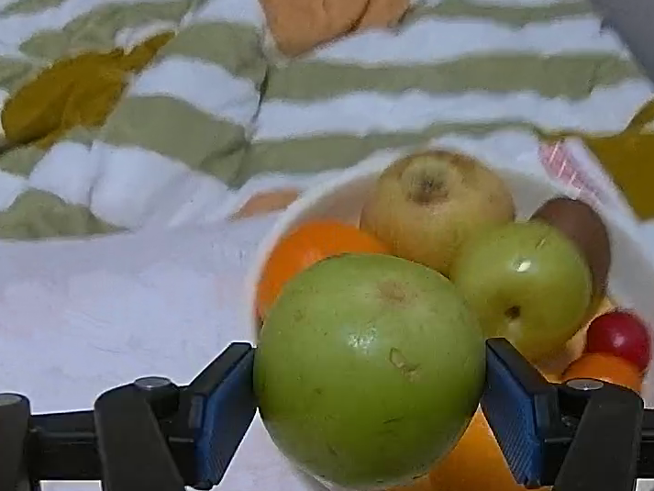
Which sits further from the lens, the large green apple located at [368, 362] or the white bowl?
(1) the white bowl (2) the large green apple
1

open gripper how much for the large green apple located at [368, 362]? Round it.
2 inches

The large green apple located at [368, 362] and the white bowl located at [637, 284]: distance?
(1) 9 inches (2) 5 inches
1

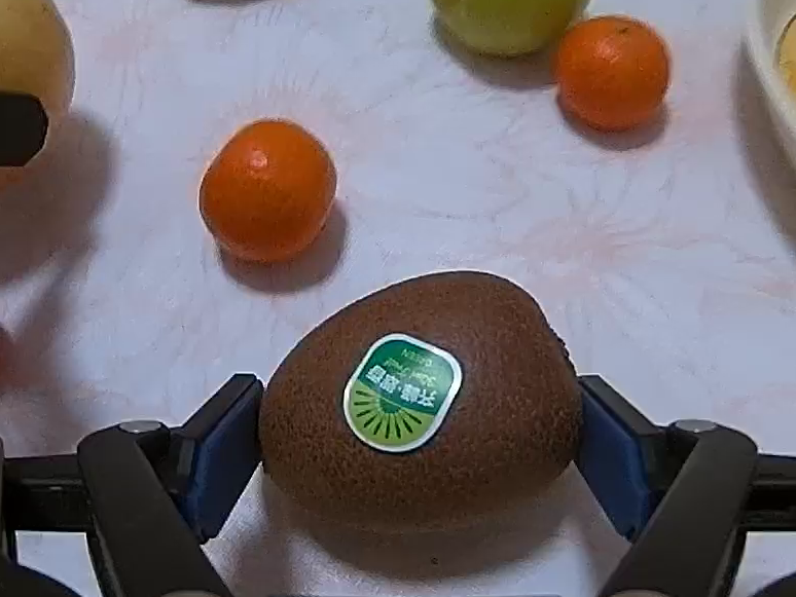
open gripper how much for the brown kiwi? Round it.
2 inches

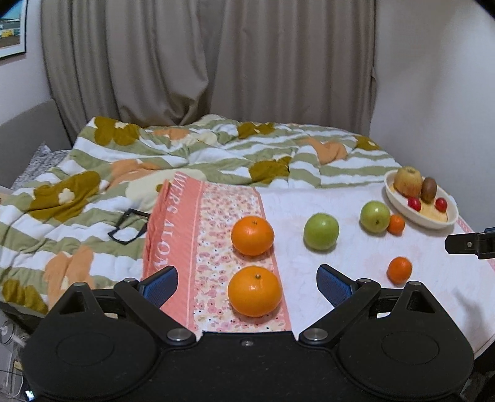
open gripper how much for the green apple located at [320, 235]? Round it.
2 inches

